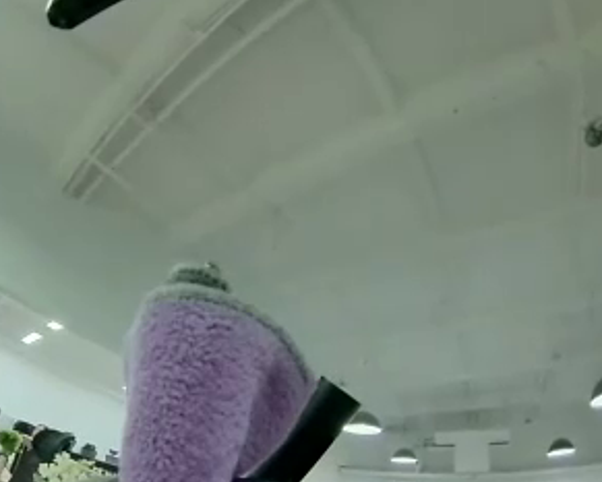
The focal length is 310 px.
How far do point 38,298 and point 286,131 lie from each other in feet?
8.89

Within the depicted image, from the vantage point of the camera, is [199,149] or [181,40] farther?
[199,149]

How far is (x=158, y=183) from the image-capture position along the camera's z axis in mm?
2944

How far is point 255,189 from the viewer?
3.03 m

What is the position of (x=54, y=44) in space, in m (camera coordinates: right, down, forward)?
(-1.616, -1.624, 1.781)

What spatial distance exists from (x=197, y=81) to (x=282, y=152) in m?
0.94

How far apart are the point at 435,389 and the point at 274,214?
4313mm

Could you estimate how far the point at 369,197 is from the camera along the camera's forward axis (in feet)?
10.06

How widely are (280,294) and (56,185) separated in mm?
2949

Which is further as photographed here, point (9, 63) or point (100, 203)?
point (100, 203)

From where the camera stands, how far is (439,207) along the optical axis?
121.63 inches

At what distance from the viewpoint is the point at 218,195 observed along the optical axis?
308.7 cm

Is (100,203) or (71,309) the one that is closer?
(71,309)

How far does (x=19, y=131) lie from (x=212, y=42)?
2.00 meters

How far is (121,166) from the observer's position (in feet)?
9.03

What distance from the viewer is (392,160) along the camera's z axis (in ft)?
9.20

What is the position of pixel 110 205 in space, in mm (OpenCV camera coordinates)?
(-2014, -484, 3056)

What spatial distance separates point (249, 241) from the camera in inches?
136.85

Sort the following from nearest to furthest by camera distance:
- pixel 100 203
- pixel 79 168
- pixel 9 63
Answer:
pixel 9 63
pixel 79 168
pixel 100 203

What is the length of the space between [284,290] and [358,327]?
1.20 metres

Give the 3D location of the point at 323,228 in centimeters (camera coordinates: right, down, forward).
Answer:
(22.6, -12.4, 333.0)

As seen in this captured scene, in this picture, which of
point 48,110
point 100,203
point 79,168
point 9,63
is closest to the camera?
point 9,63

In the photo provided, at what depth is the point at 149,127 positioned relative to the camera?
2265 millimetres
